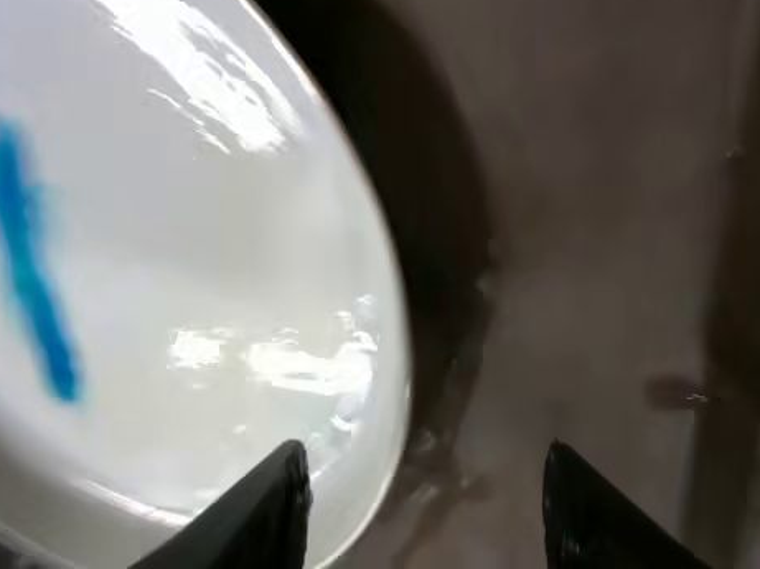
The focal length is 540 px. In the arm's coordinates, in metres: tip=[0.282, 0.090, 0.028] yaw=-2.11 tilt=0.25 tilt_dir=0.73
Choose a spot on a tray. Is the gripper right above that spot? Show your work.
Tray: pixel (612, 223)
Where the gripper would land: (460, 366)
Error right in the image ≈ 0.030 m
Error up in the image ≈ 0.038 m
Image right, in the arm's axes = (cos(yaw), sin(yaw)) = (cos(-2.11), sin(-2.11)) = (-0.513, -0.858)
Image up, in the arm's axes = (-sin(yaw), cos(yaw)) = (0.858, -0.513)
Move = error right · image right + error up · image up = 0.030 · (-0.513, -0.858) + 0.038 · (0.858, -0.513) = (0.017, -0.045) m
Target = tip + move = (0.282, 0.090) + (0.017, -0.045) = (0.299, 0.045) m
Length of the move = √(0.017² + (-0.045)²) = 0.048 m
Lined up (within 0.02 m)? 0.048 ≥ 0.02, so no
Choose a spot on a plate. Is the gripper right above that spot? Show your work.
Plate: pixel (119, 258)
Where the gripper would land: (460, 366)
Error right in the image ≈ -0.083 m
Error up in the image ≈ 0.022 m
Image right, in the arm's axes = (cos(yaw), sin(yaw)) = (cos(-2.11), sin(-2.11)) = (-0.513, -0.858)
Image up, in the arm's axes = (-sin(yaw), cos(yaw)) = (0.858, -0.513)
Move = error right · image right + error up · image up = -0.083 · (-0.513, -0.858) + 0.022 · (0.858, -0.513) = (0.061, 0.060) m
Target = tip + move = (0.282, 0.090) + (0.061, 0.060) = (0.343, 0.150) m
Length of the move = √(0.061² + 0.060²) = 0.086 m
Lined up (within 0.02 m)? 0.086 ≥ 0.02, so no
